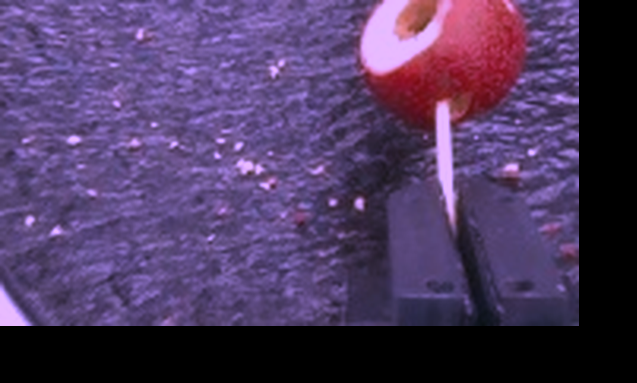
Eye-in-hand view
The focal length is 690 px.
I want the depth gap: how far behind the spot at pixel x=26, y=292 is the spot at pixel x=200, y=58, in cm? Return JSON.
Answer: {"estimate_cm": 4.8}
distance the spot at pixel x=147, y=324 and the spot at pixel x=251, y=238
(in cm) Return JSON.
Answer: {"estimate_cm": 3.0}
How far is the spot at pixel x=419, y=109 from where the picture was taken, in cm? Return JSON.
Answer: {"estimate_cm": 11.7}
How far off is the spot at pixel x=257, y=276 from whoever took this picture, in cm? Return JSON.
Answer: {"estimate_cm": 14.2}
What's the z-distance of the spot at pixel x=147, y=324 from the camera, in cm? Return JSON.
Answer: {"estimate_cm": 12.9}
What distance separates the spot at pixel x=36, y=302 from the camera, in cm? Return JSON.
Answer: {"estimate_cm": 12.7}
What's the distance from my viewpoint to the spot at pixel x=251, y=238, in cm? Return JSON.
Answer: {"estimate_cm": 14.8}
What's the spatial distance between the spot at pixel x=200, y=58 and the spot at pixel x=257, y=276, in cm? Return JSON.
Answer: {"estimate_cm": 6.2}
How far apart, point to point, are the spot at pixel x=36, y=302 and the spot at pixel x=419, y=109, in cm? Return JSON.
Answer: {"estimate_cm": 7.6}
